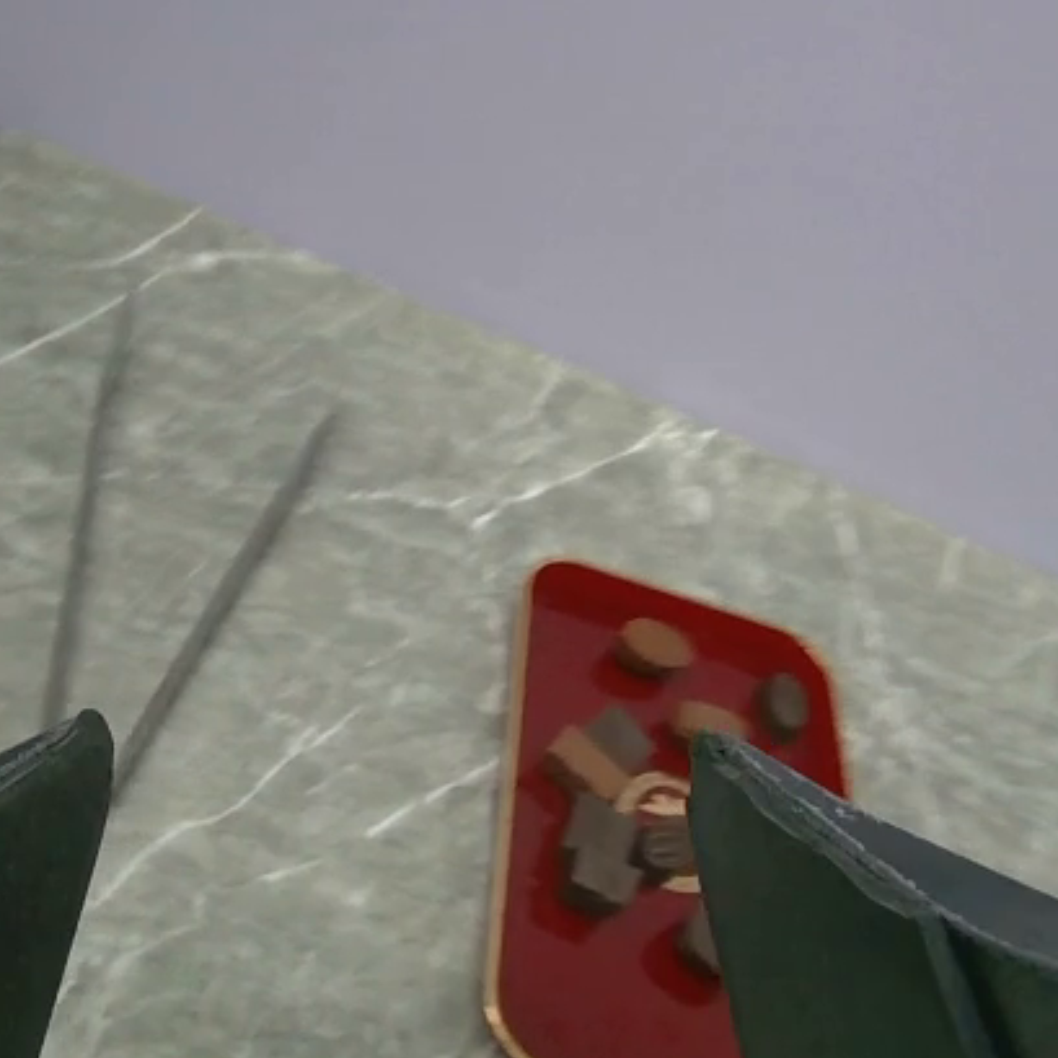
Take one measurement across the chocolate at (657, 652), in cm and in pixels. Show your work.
Actual size ≈ 3.5 cm
Opposite edges: (622, 634), (687, 667)
Apparent size = sqrt((687 - 622)^2 + (667 - 634)^2) = 73 px
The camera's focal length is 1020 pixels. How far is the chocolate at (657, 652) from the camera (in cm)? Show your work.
Depth = focal length * actual size / apparent size = 1020 * 3.5 / 73 = 48.9 cm
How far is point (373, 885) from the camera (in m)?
0.381
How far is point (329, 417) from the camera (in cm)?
51.7
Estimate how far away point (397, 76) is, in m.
0.517
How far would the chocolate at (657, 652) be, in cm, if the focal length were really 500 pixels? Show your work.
Depth = focal length * actual size / apparent size = 500 * 3.5 / 73 = 24.0 cm
